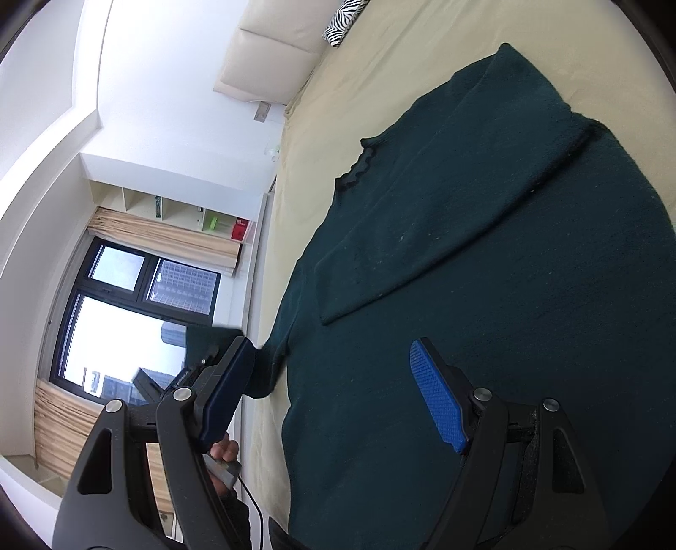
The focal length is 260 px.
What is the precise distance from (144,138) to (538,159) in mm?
3179

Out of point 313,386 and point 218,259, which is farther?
point 218,259

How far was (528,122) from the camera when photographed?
13.9cm

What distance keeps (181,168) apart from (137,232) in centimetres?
118.6

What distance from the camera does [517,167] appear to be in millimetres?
152

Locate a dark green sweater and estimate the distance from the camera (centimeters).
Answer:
[528,296], 13.9 centimeters

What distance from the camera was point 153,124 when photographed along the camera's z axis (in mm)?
1891

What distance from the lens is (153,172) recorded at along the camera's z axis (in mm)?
2098

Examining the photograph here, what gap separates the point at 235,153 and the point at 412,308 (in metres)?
2.72

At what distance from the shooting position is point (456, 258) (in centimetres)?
20.6

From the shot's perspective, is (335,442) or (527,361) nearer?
(527,361)

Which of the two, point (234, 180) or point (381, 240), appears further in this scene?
point (234, 180)

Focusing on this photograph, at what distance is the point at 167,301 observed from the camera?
2788 mm

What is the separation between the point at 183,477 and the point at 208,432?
0.067ft

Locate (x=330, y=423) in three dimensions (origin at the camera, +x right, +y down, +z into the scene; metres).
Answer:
(0.000, 0.193, 0.305)

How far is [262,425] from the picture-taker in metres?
0.57

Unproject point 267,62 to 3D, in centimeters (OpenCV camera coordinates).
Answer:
(-42.5, -145.5, 130.9)

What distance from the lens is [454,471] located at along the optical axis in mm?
140

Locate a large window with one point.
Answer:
[140,322]
